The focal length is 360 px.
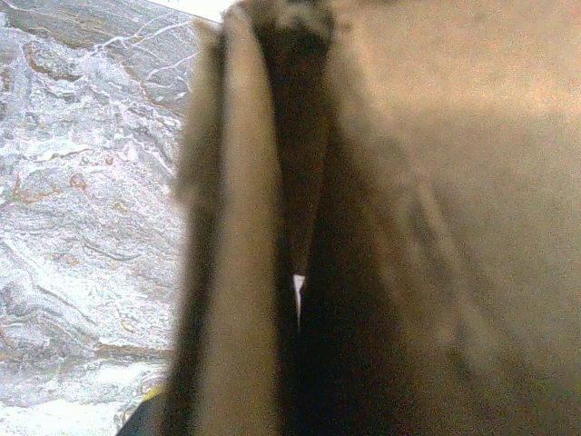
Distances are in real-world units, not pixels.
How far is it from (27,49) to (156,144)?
0.479 ft

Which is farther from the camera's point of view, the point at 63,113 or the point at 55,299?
the point at 63,113

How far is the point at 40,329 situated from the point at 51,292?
3.0 centimetres

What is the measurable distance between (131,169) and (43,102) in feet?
0.327

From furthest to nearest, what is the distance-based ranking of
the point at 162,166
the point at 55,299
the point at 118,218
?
the point at 162,166 > the point at 118,218 > the point at 55,299

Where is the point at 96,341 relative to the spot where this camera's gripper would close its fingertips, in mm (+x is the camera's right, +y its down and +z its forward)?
(-175, 73, 215)

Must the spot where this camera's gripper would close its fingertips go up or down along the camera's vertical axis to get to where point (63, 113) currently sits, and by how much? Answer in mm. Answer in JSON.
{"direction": "up", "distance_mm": 135}

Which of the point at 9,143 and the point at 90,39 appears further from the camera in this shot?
the point at 90,39

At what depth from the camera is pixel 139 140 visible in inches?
14.20

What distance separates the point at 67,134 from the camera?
0.336 m

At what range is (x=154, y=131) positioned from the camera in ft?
1.209

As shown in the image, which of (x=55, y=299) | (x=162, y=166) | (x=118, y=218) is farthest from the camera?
(x=162, y=166)

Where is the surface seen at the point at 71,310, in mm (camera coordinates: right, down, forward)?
(-194, 80, 306)

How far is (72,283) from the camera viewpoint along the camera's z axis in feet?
1.020

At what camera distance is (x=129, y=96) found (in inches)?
14.43

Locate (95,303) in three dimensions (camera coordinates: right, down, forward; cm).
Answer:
(-17.7, 7.6, 31.5)

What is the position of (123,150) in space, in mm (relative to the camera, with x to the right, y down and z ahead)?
(-171, -68, 352)

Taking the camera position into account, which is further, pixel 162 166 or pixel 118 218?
pixel 162 166

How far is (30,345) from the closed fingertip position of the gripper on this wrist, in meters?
0.303

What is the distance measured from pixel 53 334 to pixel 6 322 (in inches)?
1.39

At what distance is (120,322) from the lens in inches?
12.54

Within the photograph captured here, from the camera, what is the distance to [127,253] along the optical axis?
1.095 feet

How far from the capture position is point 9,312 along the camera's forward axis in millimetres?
290

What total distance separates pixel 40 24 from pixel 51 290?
26.1cm

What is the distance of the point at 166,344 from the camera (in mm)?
329

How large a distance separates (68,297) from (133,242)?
70 millimetres
